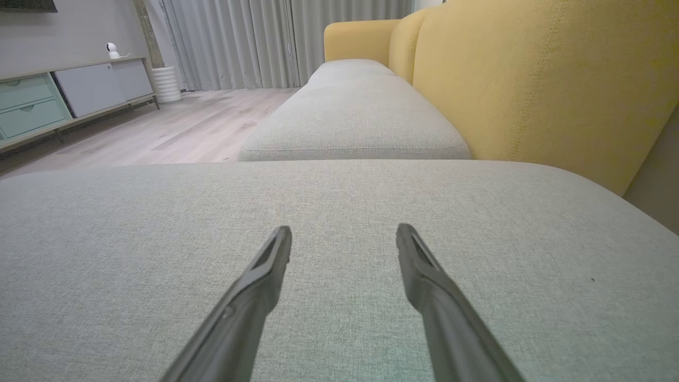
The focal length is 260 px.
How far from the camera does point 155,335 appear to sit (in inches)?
6.70

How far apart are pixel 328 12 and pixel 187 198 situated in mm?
3544

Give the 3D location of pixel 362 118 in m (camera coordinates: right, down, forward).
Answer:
(0.056, -0.236, 0.653)

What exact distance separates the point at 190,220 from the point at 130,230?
0.194 feet

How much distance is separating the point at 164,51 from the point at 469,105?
3834 millimetres

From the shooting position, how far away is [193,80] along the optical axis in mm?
3477

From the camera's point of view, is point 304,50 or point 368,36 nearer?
point 368,36

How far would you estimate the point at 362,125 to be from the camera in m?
0.627

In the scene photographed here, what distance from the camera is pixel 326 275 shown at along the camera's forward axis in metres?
0.205

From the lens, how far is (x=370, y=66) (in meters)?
1.807

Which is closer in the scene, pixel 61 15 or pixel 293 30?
pixel 61 15

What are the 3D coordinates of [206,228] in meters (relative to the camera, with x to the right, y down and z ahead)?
(-0.132, 0.016, 0.256)

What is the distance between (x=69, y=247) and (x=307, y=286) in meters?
0.243

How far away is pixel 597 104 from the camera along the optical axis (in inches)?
17.41

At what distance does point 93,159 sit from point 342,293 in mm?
2026

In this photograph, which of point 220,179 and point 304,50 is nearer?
point 220,179

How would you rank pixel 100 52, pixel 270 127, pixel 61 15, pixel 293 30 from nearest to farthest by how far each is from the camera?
pixel 270 127 → pixel 61 15 → pixel 100 52 → pixel 293 30

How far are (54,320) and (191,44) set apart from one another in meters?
4.141

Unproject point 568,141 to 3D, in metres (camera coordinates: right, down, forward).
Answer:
(0.435, -0.135, 0.484)

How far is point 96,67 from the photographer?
1917 millimetres

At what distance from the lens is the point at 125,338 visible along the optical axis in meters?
0.169

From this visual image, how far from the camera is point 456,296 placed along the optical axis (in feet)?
0.235

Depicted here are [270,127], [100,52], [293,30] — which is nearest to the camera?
[270,127]
